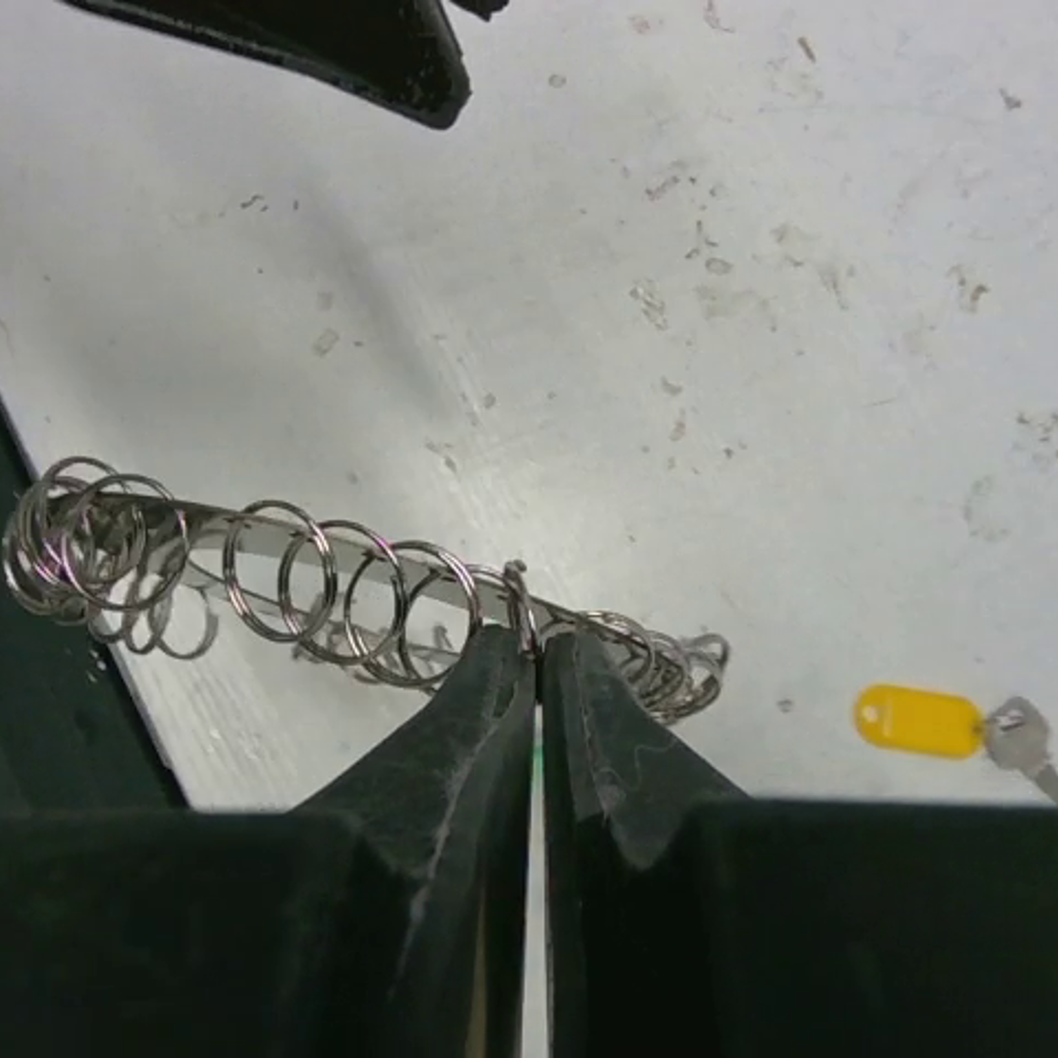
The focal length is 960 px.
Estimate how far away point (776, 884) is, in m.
0.033
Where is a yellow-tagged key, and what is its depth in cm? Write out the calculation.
Pixel: (922, 721)
Edge pixels: (857, 712), (981, 730)
Span in the image = sqrt((981 - 857)**2 + (730 - 712)**2) = 125 px
Physical span ~ 4.7 cm
Depth = focal length * physical span / span in the image = 960 * 4.7 / 125 = 36.1 cm
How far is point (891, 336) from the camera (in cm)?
37.9
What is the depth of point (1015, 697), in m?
0.353
